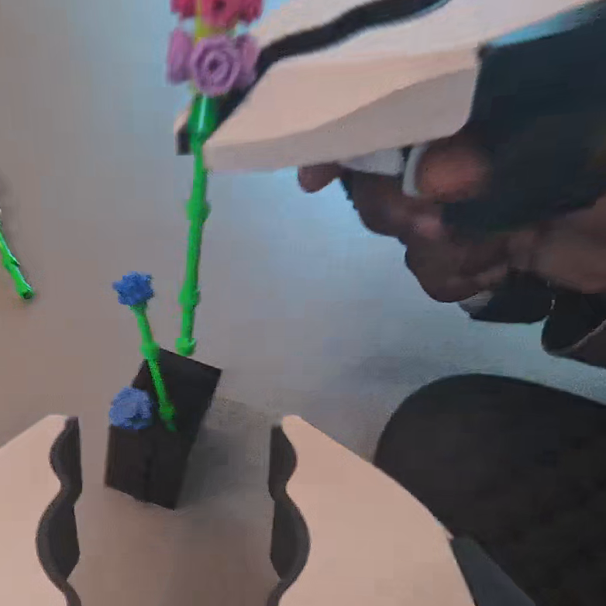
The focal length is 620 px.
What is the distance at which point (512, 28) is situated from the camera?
0.505 feet

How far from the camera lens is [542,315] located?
254 millimetres

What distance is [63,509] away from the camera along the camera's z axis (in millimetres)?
89

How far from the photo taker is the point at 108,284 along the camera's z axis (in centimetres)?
25.5

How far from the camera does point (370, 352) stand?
0.880 ft

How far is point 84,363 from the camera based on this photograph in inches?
8.73

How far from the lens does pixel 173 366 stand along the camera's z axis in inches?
7.47

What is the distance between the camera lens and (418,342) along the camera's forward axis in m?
0.281

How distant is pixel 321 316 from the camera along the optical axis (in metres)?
0.277
